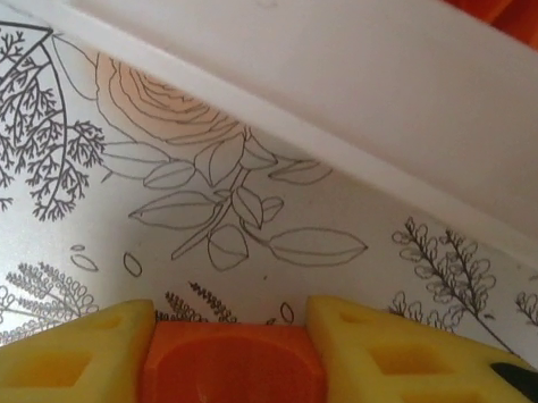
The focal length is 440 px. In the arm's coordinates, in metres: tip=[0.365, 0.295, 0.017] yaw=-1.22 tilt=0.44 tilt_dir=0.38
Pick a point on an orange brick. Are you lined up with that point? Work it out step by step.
Orange brick: pixel (230, 385)
Spot straight below the gripper: (230, 318)
Gap right in the picture ≈ 0.000 m
Gap up in the picture ≈ -0.006 m
Picture right, in the arm's axes = (cos(yaw), sin(yaw)) = (cos(-1.22), sin(-1.22)) = (0.344, -0.939)
Picture up, in the arm's axes = (-sin(yaw), cos(yaw)) = (0.939, 0.344)
Move = gap right × picture right + gap up × picture up = 0.000 × (0.344, -0.939) + (-0.006) × (0.939, 0.344) = (-0.006, -0.002) m
Target = tip + move = (0.365, 0.295) + (-0.006, -0.002) = (0.359, 0.293) m
Length of the move = √((-0.006)² + (-0.002)²) = 0.006 m
Lined up (within 0.02 m)? 0.006 < 0.02, so yes
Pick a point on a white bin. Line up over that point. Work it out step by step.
White bin: pixel (312, 36)
Spot straight below the gripper: (230, 318)
Gap right in the picture ≈ 0.010 m
Gap up in the picture ≈ 0.048 m
Picture right, in the arm's axes = (cos(yaw), sin(yaw)) = (cos(-1.22), sin(-1.22)) = (0.344, -0.939)
Picture up, in the arm's axes = (-sin(yaw), cos(yaw)) = (0.939, 0.344)
Move = gap right × picture right + gap up × picture up = 0.010 × (0.344, -0.939) + 0.048 × (0.939, 0.344) = (0.049, 0.007) m
Target = tip + move = (0.365, 0.295) + (0.049, 0.007) = (0.414, 0.302) m
Length of the move = √(0.049² + 0.007²) = 0.049 m
Lined up before moving (within 0.02 m)? 0.049 ≥ 0.02, so no
